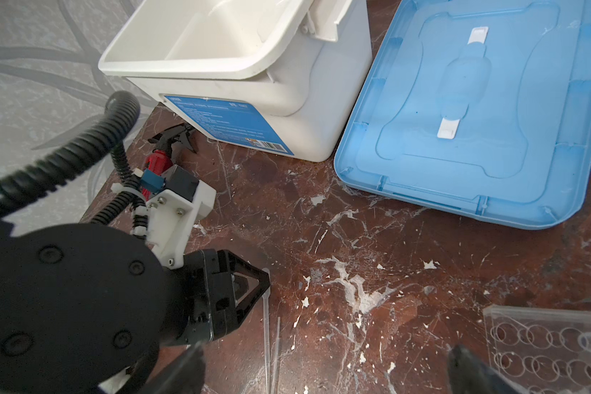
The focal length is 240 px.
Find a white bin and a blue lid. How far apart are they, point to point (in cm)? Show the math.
White bin: at (258, 67), depth ≈ 18.9 cm
Blue lid: at (472, 130), depth ≈ 27.8 cm
Difference across the image ≈ 22.2 cm
Depth difference = 27.8 − 18.9 = 8.9 cm
Straight-line distance = √(difference across the image² + depth difference²) = √(22.2² + 8.9²) = 23.9 cm
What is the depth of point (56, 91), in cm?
51.3
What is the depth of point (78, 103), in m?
0.543
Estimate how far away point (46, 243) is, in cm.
8.8
